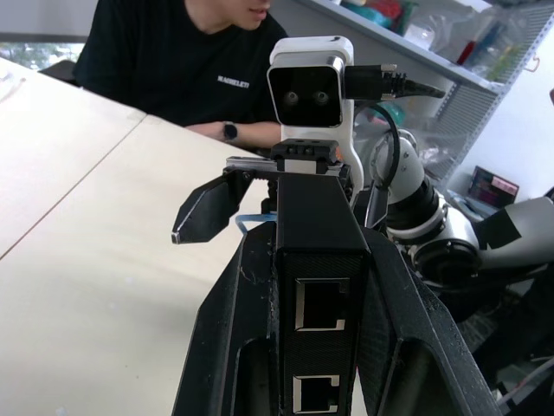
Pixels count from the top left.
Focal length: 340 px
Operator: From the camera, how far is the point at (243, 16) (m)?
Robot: 0.775
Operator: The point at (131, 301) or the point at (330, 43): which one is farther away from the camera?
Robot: point at (131, 301)
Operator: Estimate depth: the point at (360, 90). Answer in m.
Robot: 0.182
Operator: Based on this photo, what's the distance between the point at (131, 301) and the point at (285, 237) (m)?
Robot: 0.279
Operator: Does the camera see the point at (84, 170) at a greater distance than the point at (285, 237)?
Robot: yes
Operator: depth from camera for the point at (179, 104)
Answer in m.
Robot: 0.852
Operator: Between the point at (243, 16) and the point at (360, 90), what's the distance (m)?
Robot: 0.715
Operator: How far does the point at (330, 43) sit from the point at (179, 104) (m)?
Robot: 0.744
